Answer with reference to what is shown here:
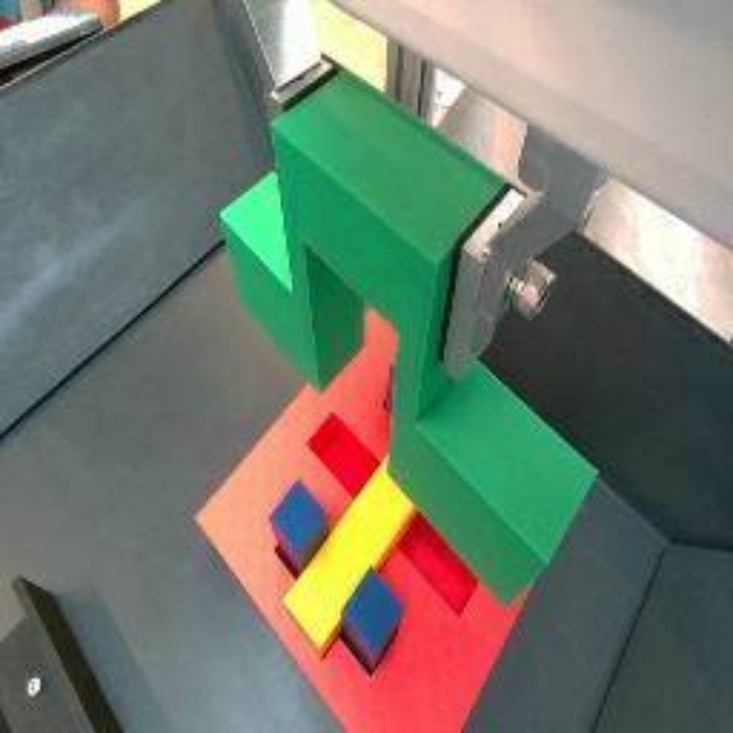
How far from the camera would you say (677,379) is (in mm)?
344

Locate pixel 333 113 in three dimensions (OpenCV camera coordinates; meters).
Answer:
(-0.007, -0.055, 0.129)

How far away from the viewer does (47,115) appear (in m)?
0.47

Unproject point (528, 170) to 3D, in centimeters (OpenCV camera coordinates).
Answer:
(3.8, -3.3, 9.9)

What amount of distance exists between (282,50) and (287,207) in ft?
0.11

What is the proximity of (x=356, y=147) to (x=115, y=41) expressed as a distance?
1.691 feet

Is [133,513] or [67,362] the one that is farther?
[67,362]

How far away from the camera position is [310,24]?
13.7cm

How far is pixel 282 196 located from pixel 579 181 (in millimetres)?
91

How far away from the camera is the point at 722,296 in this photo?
1.408 ft

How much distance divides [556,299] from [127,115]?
0.48 m

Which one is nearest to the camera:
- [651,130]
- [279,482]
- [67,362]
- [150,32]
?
[651,130]

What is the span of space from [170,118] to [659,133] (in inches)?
22.59

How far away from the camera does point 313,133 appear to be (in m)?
0.13

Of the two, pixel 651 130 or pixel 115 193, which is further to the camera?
pixel 115 193

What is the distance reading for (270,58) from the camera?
0.13 m

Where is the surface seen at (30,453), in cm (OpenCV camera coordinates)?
(-33.2, 6.7, 44.8)

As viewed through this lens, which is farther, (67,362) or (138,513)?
(67,362)

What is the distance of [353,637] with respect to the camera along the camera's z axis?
30.4 cm

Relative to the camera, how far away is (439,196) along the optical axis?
0.11 meters

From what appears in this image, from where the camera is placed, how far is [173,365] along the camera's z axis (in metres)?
0.49

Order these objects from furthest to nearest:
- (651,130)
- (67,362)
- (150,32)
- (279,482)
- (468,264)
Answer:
1. (150,32)
2. (67,362)
3. (279,482)
4. (468,264)
5. (651,130)

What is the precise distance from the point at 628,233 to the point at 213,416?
18.02 inches
